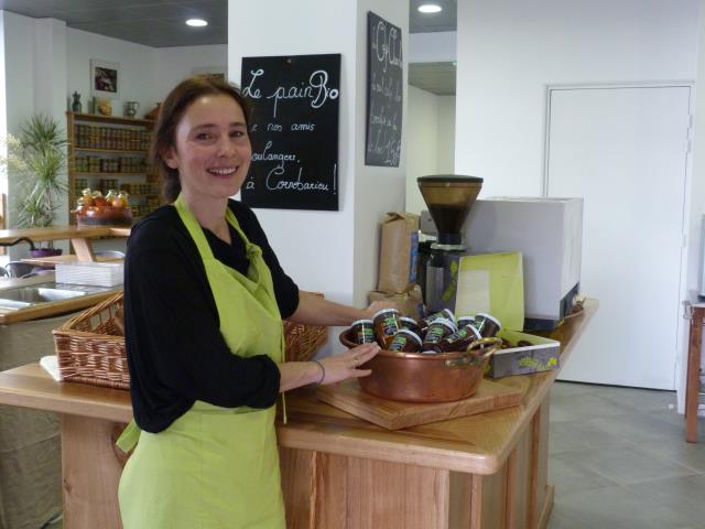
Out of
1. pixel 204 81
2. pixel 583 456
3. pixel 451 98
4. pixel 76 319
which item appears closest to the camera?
pixel 204 81

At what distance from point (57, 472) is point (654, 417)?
3259mm

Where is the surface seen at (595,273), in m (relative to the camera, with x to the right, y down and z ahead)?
(1.57, 0.06, 5.08)

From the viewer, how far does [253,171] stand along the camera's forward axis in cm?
246

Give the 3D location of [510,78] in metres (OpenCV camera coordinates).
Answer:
(1.03, -1.21, 5.14)

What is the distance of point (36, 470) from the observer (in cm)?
303

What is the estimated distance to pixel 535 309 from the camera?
8.21 ft

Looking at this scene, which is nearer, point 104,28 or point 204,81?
point 204,81

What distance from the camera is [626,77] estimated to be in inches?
192

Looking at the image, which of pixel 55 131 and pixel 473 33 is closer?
pixel 473 33

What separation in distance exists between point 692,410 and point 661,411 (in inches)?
21.6

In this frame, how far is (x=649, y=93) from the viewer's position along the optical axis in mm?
4879

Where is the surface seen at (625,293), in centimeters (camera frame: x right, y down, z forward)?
(175, 19, 504)

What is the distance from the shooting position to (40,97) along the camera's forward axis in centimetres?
807

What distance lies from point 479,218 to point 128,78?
740 centimetres

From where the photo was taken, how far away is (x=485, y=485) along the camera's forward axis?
1990mm

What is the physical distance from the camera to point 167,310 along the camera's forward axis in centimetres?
139

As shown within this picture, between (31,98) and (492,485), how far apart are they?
7.29 m

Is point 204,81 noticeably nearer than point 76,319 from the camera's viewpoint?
Yes

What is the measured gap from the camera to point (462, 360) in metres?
1.64

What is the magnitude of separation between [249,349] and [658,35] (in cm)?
417

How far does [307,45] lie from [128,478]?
1.37m

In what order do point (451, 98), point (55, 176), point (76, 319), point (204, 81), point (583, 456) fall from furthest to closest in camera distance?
point (451, 98) → point (55, 176) → point (583, 456) → point (76, 319) → point (204, 81)
